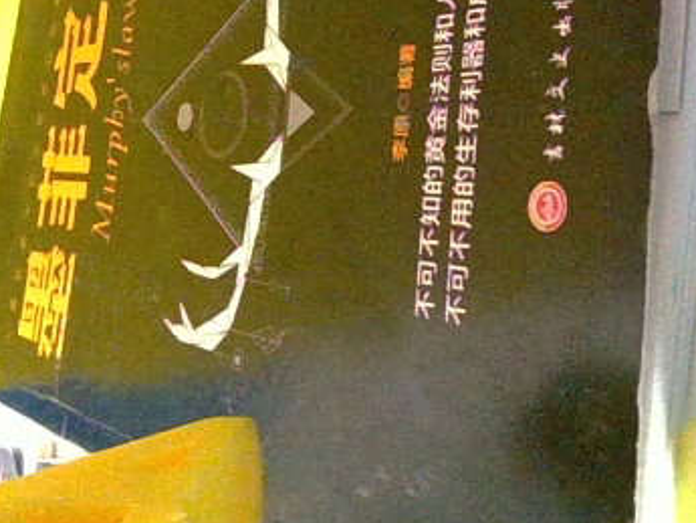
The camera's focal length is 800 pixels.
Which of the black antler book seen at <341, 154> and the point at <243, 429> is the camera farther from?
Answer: The black antler book seen at <341, 154>.
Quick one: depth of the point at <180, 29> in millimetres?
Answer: 165 millimetres.
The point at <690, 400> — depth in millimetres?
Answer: 88 millimetres.
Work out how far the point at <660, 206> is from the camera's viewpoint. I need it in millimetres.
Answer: 83 millimetres.
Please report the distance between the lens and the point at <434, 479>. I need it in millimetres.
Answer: 107 millimetres.
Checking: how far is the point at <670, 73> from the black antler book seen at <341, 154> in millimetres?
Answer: 56 millimetres.
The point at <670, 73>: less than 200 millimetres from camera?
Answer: Yes.
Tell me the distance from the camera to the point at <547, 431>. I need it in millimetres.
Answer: 94 millimetres.
